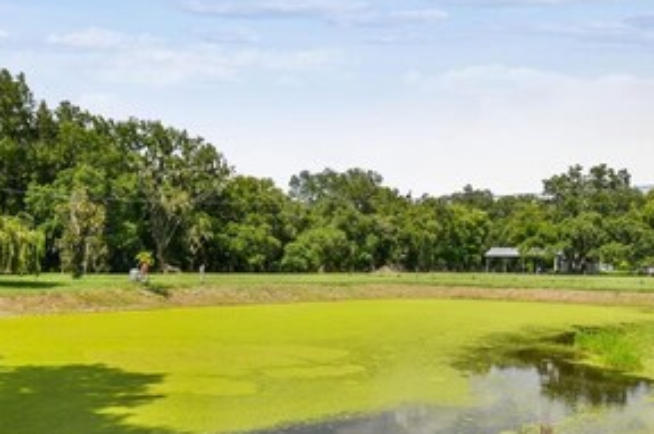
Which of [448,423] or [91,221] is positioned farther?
[91,221]

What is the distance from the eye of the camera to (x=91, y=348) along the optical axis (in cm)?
1706

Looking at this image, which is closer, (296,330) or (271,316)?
(296,330)

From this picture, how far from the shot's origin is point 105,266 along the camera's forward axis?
4715cm

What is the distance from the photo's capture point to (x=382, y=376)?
15.3 meters

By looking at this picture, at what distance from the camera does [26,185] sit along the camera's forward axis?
50.0 metres

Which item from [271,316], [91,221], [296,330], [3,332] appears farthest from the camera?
[91,221]

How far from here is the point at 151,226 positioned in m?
52.7

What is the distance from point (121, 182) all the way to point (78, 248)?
32.1 feet

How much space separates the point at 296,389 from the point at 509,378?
5227 mm

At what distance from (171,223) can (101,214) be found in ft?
36.5

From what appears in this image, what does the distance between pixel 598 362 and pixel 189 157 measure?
4406 centimetres

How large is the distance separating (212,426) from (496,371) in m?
8.49

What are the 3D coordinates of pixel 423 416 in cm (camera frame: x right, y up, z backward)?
(149, -320, -1179)

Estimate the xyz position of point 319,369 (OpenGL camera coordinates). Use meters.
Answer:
(-0.21, -3.29, -15.71)

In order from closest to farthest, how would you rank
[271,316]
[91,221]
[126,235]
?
[271,316], [91,221], [126,235]

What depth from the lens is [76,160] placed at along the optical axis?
175 feet

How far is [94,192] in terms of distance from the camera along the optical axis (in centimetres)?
4762

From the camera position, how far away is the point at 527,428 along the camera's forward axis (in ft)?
37.0

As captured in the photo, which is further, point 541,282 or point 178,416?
point 541,282

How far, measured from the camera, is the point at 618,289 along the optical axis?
43.5 meters

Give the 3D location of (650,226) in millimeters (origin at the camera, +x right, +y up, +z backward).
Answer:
(32454, -1149, -79554)

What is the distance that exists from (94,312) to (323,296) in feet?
47.0
